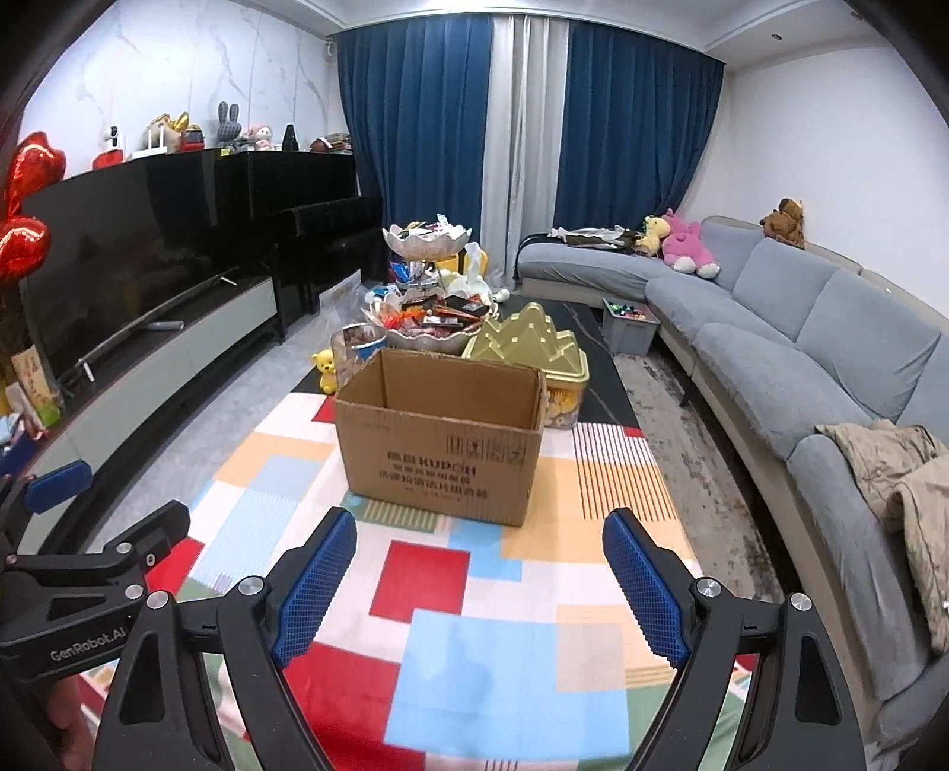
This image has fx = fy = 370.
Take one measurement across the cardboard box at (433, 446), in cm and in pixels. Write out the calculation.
Physical span ≈ 20.1 cm
Edges: (423, 508), (449, 356)
Span in the image = √((449 − 423)² + (508 − 356)²) = 154 px
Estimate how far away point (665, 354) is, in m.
1.84
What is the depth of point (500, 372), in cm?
48.2
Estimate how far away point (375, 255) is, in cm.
252.3
